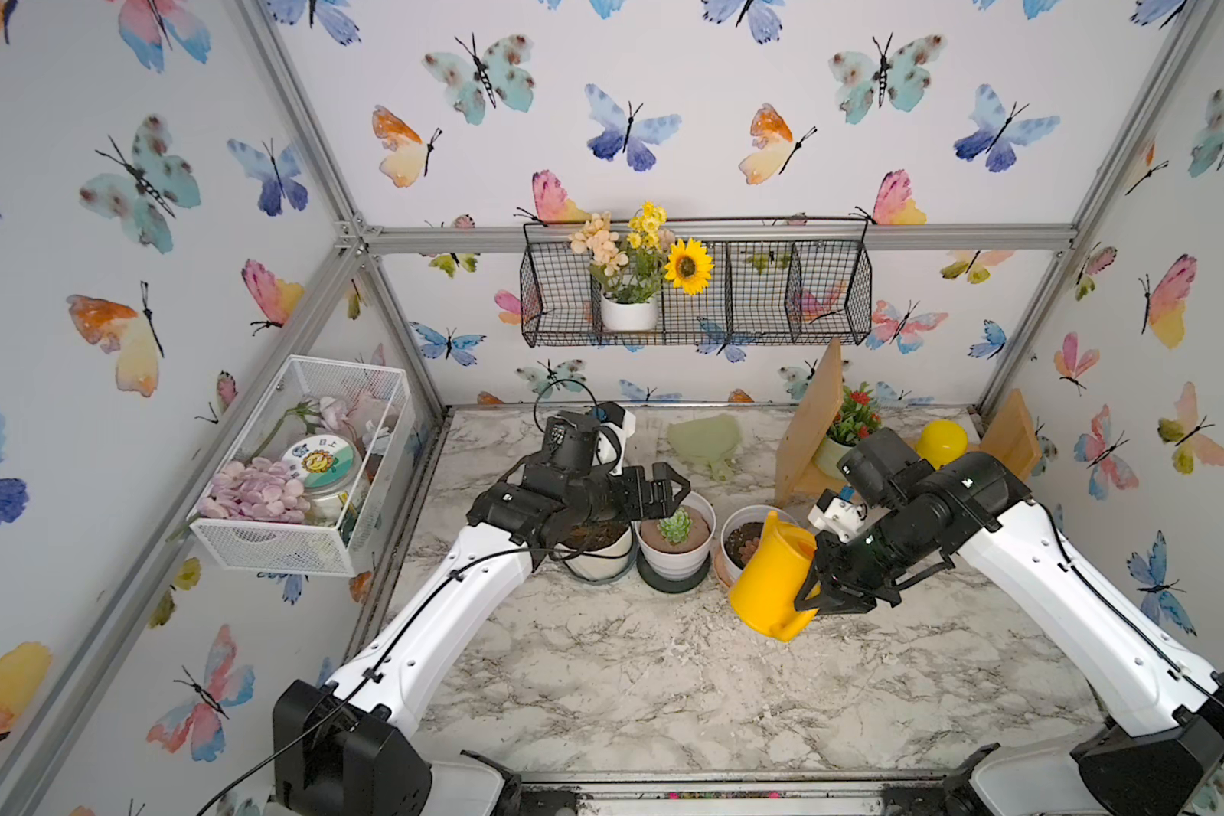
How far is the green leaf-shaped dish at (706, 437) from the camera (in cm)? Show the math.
Real size: about 15.2 cm
Opposite edges: (673, 421), (739, 453)
Apparent size = sqrt((739 - 673)^2 + (453 - 421)^2) = 73 px
Focal length: about 580 px
Depth = focal length * real size / apparent size = 580 * 15.2 / 73 = 120.8 cm
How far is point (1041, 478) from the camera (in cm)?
109.7
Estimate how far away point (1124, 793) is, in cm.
44.0
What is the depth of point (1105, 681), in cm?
43.4
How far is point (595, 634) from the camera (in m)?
0.92
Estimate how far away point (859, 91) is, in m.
0.81
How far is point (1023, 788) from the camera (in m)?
0.58
